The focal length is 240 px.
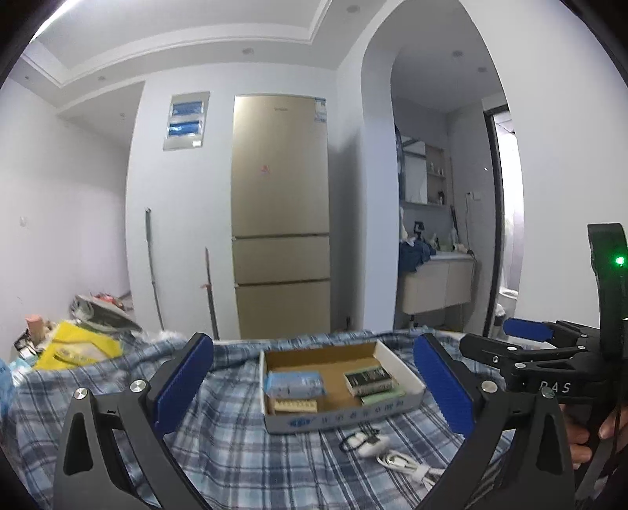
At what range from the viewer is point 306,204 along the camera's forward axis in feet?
4.138

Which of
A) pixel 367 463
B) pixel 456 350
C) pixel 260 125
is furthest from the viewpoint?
pixel 260 125

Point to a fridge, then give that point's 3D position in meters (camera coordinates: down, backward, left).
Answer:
(281, 220), at (-0.233, -1.240, 0.170)

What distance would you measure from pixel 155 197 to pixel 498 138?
291.8 cm

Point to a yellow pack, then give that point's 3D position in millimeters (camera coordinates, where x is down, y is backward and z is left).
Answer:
(294,406), at (188, -280, 25)

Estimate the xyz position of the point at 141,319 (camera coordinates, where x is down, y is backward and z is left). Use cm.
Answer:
(43.8, -155.5, 139.1)

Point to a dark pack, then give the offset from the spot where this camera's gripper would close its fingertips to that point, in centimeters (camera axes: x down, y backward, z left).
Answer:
(368, 379), offset (13.8, -19.7, -8.2)

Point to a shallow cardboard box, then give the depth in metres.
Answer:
[408, 377], 0.353 metres

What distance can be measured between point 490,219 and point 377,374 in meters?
2.038

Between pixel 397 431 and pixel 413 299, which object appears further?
pixel 413 299

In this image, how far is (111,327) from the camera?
1.403 feet

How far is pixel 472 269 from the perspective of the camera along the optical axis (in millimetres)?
1697

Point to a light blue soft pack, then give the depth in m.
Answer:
(294, 383), 0.293 m

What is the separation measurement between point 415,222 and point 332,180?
2.591ft

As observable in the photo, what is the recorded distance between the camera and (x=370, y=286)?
150.3 centimetres

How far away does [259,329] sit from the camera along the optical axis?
1.295 m

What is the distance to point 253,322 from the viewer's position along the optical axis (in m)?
1.283

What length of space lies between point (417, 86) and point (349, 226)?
4.937 ft

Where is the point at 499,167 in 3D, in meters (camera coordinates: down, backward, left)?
(-0.853, -1.513, -1.621)

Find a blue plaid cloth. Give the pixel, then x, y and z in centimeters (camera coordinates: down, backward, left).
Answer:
(236, 432), at (23.6, -26.8, 11.0)

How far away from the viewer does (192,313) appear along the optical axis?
5.441 feet

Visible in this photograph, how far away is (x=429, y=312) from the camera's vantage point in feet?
7.171

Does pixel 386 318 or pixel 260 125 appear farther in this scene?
pixel 386 318
